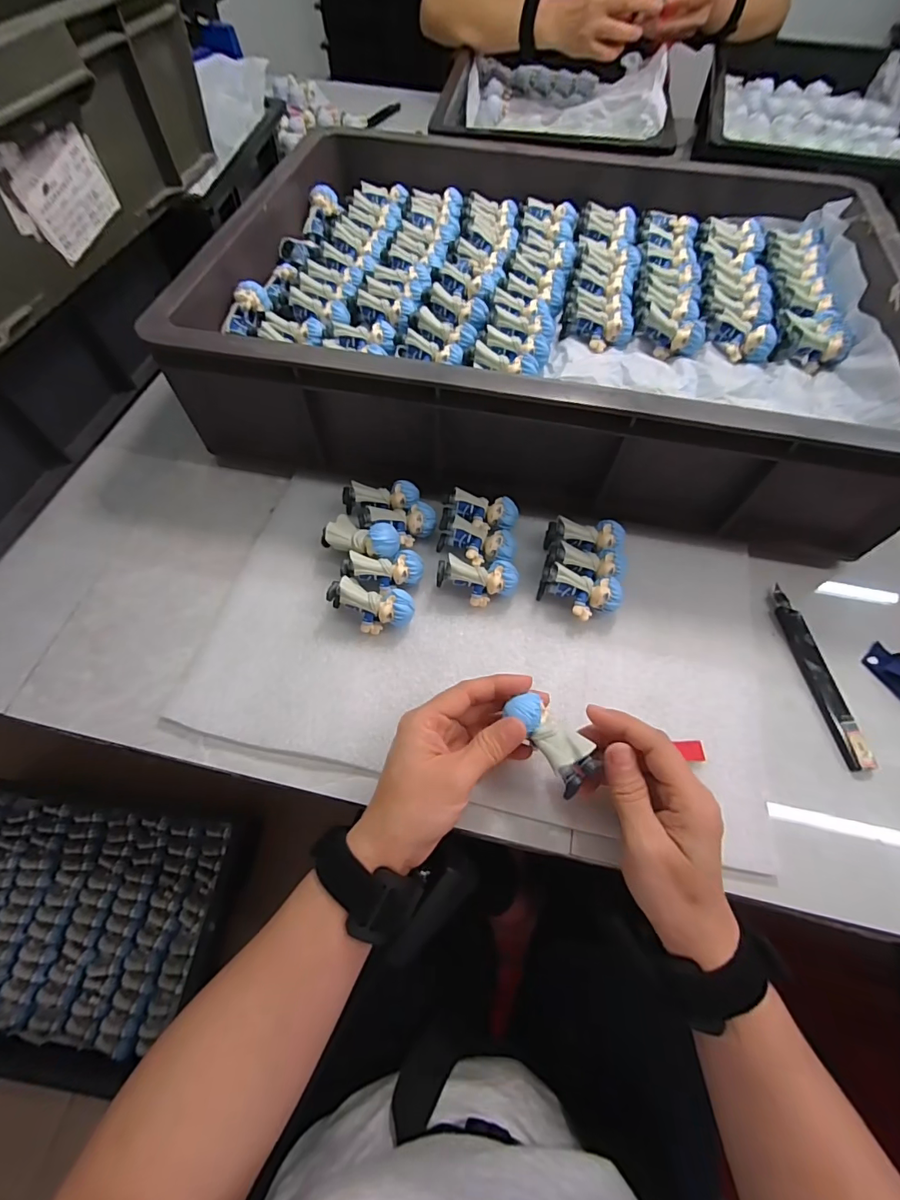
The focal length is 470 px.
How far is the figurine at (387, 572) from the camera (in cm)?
36.4
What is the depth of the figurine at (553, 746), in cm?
27.1
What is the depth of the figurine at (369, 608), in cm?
34.8
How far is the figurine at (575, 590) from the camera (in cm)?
35.7
